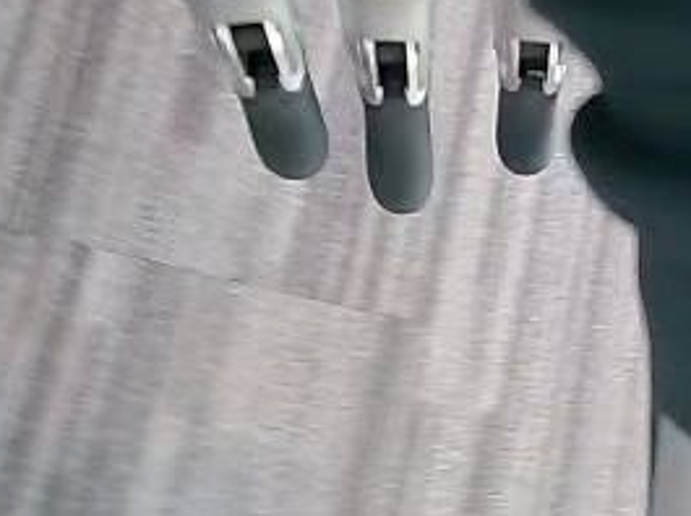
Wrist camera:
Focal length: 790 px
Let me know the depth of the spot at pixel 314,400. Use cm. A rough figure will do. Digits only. 60
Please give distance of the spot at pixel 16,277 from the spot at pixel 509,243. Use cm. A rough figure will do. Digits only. 36
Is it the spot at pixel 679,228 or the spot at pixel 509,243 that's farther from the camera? spot at pixel 509,243
